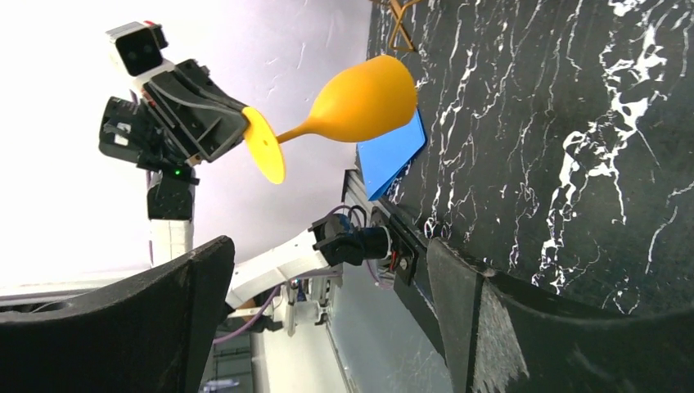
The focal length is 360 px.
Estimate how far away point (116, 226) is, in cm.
81.4
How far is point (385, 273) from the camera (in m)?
0.709
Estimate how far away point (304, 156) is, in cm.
88.4
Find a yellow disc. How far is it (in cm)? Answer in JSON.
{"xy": [259, 135], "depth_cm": 32.8}
